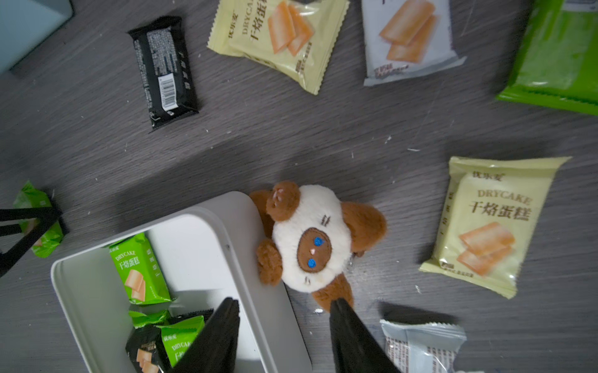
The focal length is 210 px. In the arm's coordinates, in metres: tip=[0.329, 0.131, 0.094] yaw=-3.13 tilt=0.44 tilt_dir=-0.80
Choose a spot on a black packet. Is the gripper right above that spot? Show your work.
Black packet: pixel (158, 39)
Where the gripper would land: (313, 258)
Offset right in the image ≈ -0.134 m
Offset up in the image ≈ 0.149 m
Image right, in the arm's axes = (cos(yaw), sin(yaw)) = (cos(-3.13), sin(-3.13)) = (-1.000, -0.012)
Image up, in the arm's axes = (-sin(yaw), cos(yaw)) = (0.012, -1.000)
Move = offset right * image right + offset up * image up = -0.134 * (-1.000, -0.012) + 0.149 * (0.012, -1.000) = (0.136, -0.147) m
New position = tip + move = (0.329, 0.131) + (0.136, -0.147) = (0.465, -0.016) m
Length of the move = sqrt(0.136^2 + (-0.147)^2) = 0.200 m
Lined up (within 0.02 m)? 0.200 >= 0.02, so no
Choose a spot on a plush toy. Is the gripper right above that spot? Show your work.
Plush toy: pixel (320, 229)
Where the gripper would land: (313, 258)
Offset right in the image ≈ 0.004 m
Offset up in the image ≈ 0.018 m
Image right, in the arm's axes = (cos(yaw), sin(yaw)) = (cos(-3.13), sin(-3.13)) = (-1.000, -0.012)
Image up, in the arm's axes = (-sin(yaw), cos(yaw)) = (0.012, -1.000)
Move = offset right * image right + offset up * image up = 0.004 * (-1.000, -0.012) + 0.018 * (0.012, -1.000) = (-0.004, -0.018) m
New position = tip + move = (0.329, 0.131) + (-0.004, -0.018) = (0.325, 0.113) m
Length of the move = sqrt((-0.004)^2 + (-0.018)^2) = 0.018 m
Lined up (within 0.02 m)? 0.018 < 0.02, so yes
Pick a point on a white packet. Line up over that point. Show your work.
White packet: pixel (405, 26)
Where the gripper would land: (313, 258)
Offset right in the image ≈ 0.049 m
Offset up in the image ≈ 0.133 m
Image right, in the arm's axes = (cos(yaw), sin(yaw)) = (cos(-3.13), sin(-3.13)) = (-1.000, -0.012)
Image up, in the arm's axes = (-sin(yaw), cos(yaw)) = (0.012, -1.000)
Move = offset right * image right + offset up * image up = 0.049 * (-1.000, -0.012) + 0.133 * (0.012, -1.000) = (-0.047, -0.134) m
New position = tip + move = (0.329, 0.131) + (-0.047, -0.134) = (0.282, -0.003) m
Length of the move = sqrt((-0.047)^2 + (-0.134)^2) = 0.142 m
Lined up before the move (within 0.02 m)? 0.142 >= 0.02, so no
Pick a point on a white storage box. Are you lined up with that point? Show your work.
White storage box: pixel (206, 240)
Where the gripper would land: (313, 258)
Offset right in the image ≈ -0.110 m
Offset up in the image ≈ -0.014 m, ignoring height (the point only appears above the landing spot because of the viewpoint)
Image right, in the arm's axes = (cos(yaw), sin(yaw)) = (cos(-3.13), sin(-3.13)) = (-1.000, -0.012)
Image up, in the arm's axes = (-sin(yaw), cos(yaw)) = (0.012, -1.000)
Move = offset right * image right + offset up * image up = -0.110 * (-1.000, -0.012) + (-0.014) * (0.012, -1.000) = (0.110, 0.015) m
New position = tip + move = (0.329, 0.131) + (0.110, 0.015) = (0.439, 0.146) m
Length of the move = sqrt(0.110^2 + 0.015^2) = 0.111 m
Lined up (within 0.02 m)? 0.111 >= 0.02, so no
